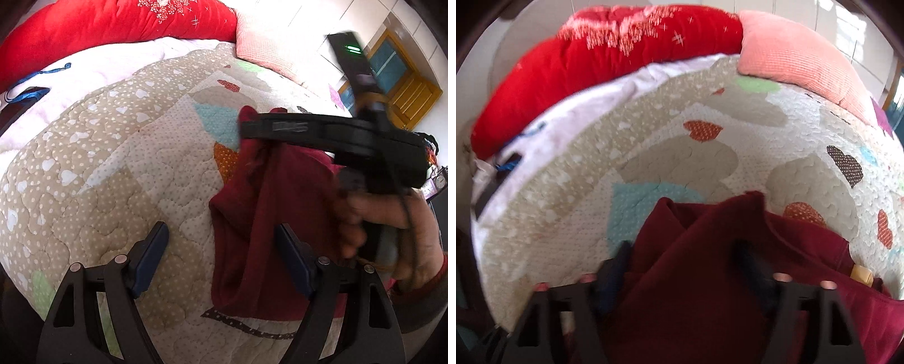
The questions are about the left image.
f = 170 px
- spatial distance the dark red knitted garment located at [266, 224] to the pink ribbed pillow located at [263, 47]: 0.50m
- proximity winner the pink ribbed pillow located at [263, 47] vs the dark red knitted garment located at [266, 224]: the dark red knitted garment
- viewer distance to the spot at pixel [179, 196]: 0.13m
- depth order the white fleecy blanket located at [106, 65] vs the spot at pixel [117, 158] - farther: the white fleecy blanket located at [106, 65]
